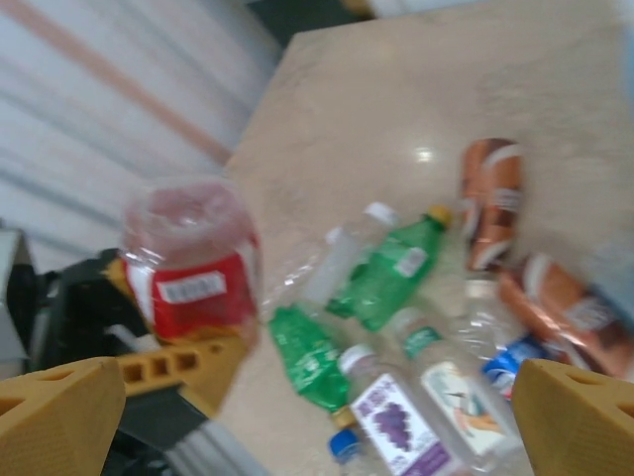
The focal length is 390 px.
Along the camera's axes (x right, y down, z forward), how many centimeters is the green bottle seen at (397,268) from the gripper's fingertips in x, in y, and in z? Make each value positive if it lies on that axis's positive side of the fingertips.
[8.7, 0.0, 31.6]

